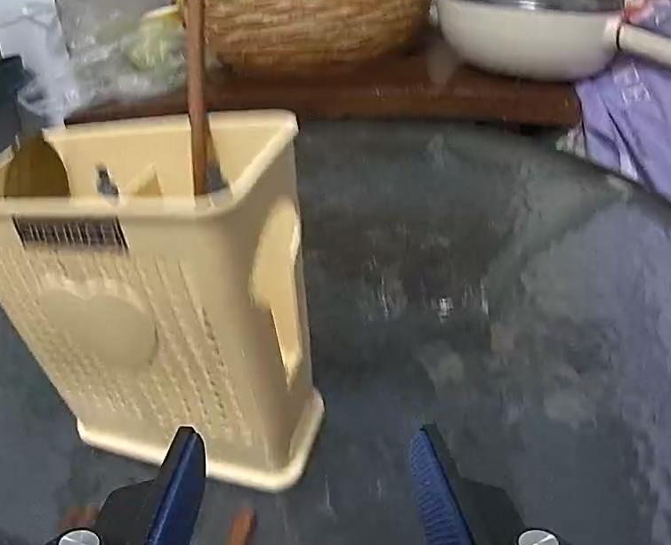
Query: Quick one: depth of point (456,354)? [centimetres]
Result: 31.4 cm from the camera.
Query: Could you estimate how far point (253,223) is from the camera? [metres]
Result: The camera is 0.174 m from point (253,223).
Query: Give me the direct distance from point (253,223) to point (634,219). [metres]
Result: 0.371 m
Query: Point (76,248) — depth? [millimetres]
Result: Around 178 mm.
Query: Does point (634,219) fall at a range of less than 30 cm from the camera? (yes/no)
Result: no
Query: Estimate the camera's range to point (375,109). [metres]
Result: Maybe 0.716 m.
